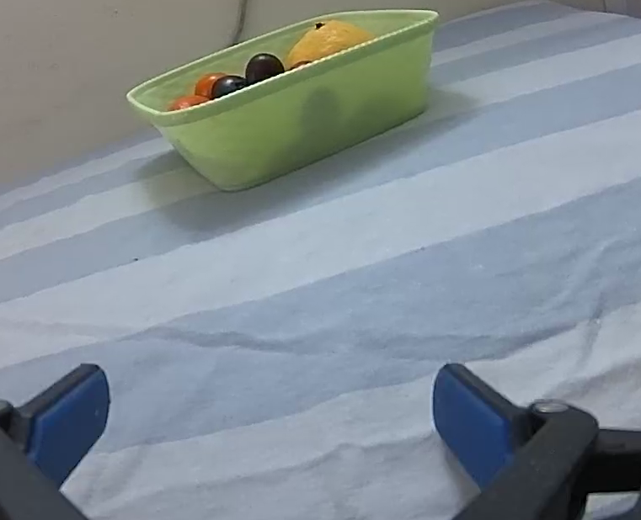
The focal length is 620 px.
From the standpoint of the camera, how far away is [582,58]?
0.363 metres

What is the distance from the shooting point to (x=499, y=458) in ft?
0.336

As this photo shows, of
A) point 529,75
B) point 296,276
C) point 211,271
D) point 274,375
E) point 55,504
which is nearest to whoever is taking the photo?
point 55,504

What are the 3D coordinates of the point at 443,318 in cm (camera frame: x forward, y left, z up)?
(19.6, -3.9, -1.9)

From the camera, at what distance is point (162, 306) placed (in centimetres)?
24.7

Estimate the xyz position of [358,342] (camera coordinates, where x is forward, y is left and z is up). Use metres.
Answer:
(0.197, -0.012, -0.026)

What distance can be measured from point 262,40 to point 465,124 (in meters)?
0.200

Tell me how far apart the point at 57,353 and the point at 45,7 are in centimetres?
40.7

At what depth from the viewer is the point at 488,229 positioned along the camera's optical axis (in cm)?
23.0

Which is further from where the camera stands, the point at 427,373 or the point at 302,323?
the point at 302,323

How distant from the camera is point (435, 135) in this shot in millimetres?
317

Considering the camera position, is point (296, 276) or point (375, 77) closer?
point (296, 276)

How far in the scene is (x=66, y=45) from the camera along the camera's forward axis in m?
0.526

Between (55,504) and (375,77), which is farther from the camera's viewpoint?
(375,77)

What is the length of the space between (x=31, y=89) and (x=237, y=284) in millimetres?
416

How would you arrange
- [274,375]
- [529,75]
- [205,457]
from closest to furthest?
[205,457], [274,375], [529,75]

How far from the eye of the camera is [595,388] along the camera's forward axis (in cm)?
15.4

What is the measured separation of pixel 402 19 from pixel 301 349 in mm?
249

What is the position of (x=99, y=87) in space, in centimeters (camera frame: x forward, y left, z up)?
(55.0, 20.7, 16.3)

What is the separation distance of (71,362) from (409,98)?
229mm

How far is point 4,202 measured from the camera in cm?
47.5

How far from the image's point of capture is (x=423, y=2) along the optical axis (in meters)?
0.558

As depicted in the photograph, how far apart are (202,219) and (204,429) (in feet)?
0.489
